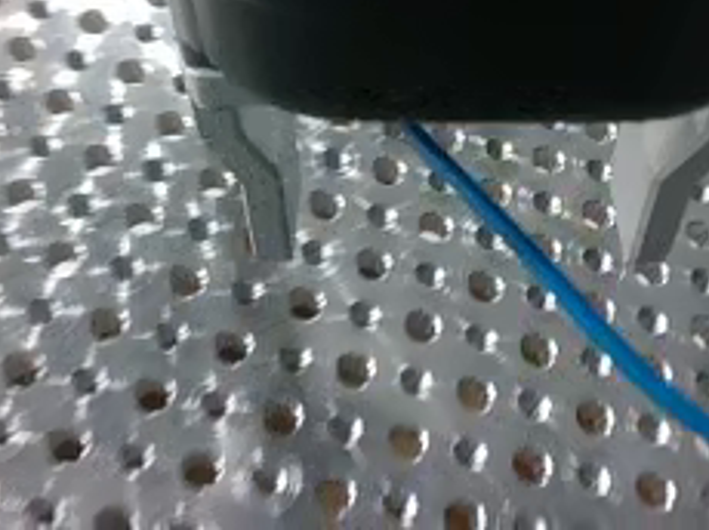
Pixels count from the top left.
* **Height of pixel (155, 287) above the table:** 0.0 centimetres.
